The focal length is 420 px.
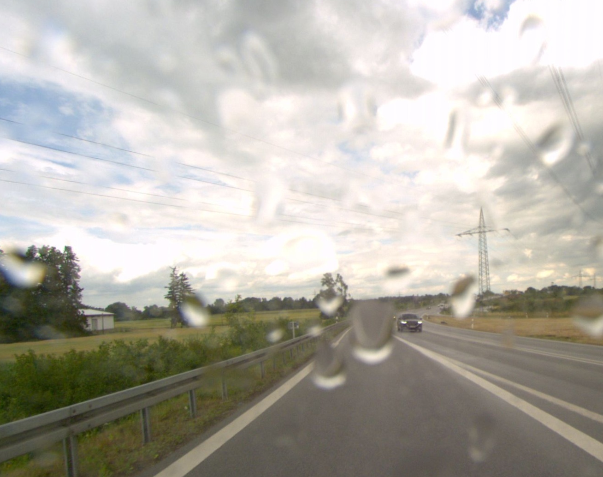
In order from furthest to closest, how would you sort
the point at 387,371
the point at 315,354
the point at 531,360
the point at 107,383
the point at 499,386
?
the point at 315,354 > the point at 531,360 > the point at 387,371 > the point at 107,383 > the point at 499,386

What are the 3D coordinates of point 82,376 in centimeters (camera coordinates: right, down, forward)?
(-390, 261, 879)

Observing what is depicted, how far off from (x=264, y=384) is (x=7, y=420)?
4628 millimetres

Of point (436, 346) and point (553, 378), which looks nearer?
point (553, 378)

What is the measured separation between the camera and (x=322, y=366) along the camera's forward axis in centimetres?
1328

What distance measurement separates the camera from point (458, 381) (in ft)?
28.4

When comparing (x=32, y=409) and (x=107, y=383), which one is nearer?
(x=32, y=409)

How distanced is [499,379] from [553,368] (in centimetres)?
269

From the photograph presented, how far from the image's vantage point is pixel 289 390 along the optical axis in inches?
371

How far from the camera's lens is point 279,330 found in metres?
23.1

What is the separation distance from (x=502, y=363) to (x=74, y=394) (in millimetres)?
10295

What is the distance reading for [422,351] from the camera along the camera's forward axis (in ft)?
51.5

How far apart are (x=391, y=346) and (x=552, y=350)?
7.37 meters

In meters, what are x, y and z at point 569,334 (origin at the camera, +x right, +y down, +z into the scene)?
(17.84, 6.04, 24.22)

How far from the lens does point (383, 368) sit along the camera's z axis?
1178cm

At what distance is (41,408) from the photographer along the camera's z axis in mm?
8341

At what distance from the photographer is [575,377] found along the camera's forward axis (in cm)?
815

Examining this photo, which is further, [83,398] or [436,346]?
[436,346]

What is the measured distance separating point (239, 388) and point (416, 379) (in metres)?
4.23

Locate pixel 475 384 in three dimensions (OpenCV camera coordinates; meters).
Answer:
(3.72, 3.06, 8.17)

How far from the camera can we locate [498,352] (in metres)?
14.6

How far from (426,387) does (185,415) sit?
183 inches

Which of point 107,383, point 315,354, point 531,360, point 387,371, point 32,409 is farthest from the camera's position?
point 315,354
